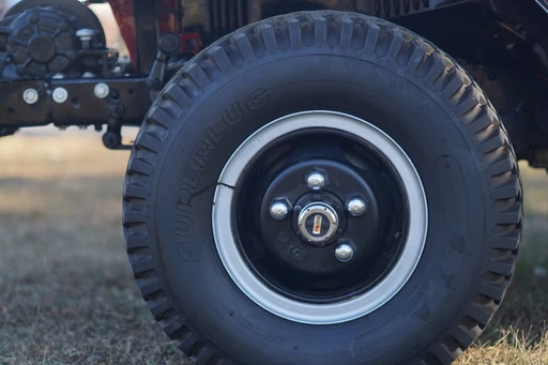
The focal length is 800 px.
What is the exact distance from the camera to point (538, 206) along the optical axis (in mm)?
6471

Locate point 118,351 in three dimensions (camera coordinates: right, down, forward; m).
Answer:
(-0.60, 0.65, 3.07)

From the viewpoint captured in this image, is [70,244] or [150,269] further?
[70,244]

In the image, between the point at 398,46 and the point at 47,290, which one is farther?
the point at 47,290

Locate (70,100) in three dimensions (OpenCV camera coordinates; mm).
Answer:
(-758, -306, 2983)

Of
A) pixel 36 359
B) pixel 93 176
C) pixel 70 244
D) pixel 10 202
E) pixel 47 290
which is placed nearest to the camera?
pixel 36 359

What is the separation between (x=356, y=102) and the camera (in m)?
2.40

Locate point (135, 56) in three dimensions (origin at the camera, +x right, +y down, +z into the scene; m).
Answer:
(-0.55, -0.51, 3.21)

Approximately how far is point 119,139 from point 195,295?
0.98 m

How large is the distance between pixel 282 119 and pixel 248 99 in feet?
0.39

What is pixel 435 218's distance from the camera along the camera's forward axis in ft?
7.86

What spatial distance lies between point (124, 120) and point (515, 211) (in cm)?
150

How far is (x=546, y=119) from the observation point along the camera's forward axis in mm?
3050

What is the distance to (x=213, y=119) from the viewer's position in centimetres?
242

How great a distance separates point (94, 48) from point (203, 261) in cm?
119

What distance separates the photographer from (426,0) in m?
2.73

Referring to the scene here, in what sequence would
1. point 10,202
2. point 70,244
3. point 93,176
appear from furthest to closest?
point 93,176 > point 10,202 > point 70,244

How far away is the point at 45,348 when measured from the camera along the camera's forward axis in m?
3.10

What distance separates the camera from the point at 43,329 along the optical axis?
3.43m

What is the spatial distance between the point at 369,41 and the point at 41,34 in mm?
1382

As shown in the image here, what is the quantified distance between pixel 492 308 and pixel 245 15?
140 cm

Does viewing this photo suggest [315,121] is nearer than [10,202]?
Yes

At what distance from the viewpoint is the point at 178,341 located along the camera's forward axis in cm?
247
